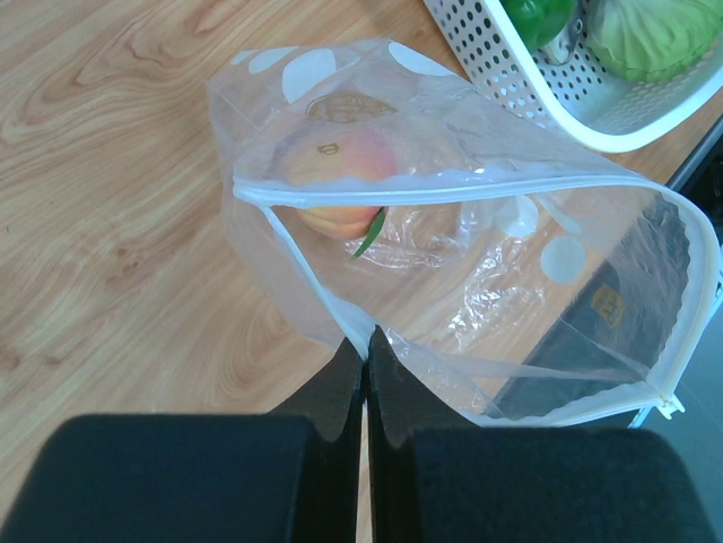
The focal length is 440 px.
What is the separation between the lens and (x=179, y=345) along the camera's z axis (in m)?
0.292

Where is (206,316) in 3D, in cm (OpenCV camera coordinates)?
(-11.0, 2.8, 29.8)

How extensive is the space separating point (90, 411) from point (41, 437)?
3.0 cm

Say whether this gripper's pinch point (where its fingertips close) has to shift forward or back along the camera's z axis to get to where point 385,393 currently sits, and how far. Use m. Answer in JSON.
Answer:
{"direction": "back", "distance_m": 0.061}

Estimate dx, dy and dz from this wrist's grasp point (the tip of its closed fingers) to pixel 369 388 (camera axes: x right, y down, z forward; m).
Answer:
(0.001, 0.004, -0.054)

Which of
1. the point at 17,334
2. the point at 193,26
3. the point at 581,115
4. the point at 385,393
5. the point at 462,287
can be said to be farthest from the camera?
the point at 581,115

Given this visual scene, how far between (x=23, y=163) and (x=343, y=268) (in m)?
0.212

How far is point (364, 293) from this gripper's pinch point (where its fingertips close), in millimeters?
184

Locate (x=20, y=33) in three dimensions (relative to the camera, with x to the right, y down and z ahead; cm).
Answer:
(-21.2, -14.7, 26.6)

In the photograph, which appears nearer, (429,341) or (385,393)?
(385,393)

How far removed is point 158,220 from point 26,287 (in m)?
0.086

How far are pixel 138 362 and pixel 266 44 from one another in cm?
23.5

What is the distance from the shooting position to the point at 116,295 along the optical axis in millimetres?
281

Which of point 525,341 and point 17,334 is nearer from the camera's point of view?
point 17,334

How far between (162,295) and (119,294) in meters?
0.026

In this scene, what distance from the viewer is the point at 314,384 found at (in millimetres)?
94

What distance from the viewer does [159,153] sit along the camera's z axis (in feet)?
0.949

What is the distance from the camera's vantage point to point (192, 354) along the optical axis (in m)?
0.295

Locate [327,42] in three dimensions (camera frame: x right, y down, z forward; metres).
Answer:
(-0.031, -0.173, 0.326)

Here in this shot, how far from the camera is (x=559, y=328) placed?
0.380 metres

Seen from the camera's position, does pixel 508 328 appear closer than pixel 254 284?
No

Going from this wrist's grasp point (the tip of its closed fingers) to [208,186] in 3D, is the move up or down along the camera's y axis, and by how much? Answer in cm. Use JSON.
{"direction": "up", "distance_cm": 8.1}

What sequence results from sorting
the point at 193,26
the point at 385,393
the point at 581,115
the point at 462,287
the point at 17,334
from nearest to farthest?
the point at 385,393 → the point at 17,334 → the point at 193,26 → the point at 462,287 → the point at 581,115

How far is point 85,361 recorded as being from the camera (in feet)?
0.901

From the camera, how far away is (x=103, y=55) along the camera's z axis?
0.280m

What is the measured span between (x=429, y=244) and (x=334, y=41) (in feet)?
0.553

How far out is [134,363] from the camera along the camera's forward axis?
284 millimetres
